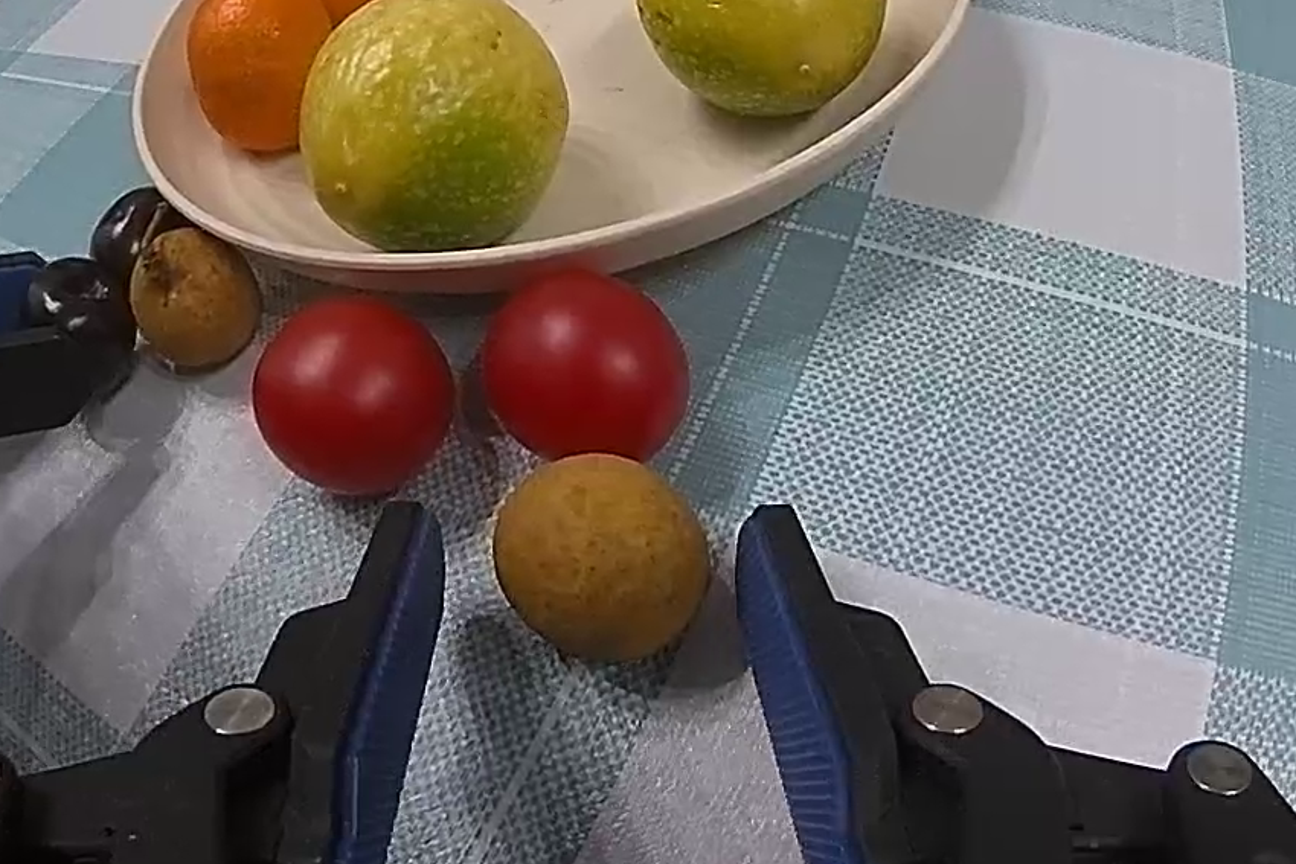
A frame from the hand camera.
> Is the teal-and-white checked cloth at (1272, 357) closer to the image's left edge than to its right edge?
no
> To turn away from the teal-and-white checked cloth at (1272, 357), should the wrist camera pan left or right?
left
